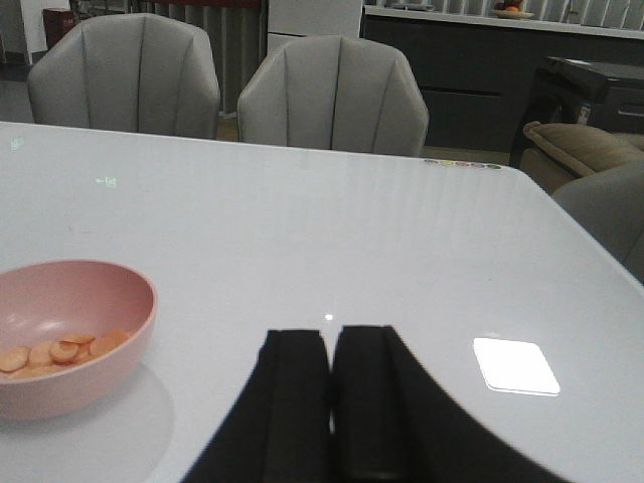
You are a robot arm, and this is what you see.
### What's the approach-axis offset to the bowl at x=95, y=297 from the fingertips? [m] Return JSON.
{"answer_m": 0.244}

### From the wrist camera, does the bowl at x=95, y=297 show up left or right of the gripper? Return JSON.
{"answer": "left"}

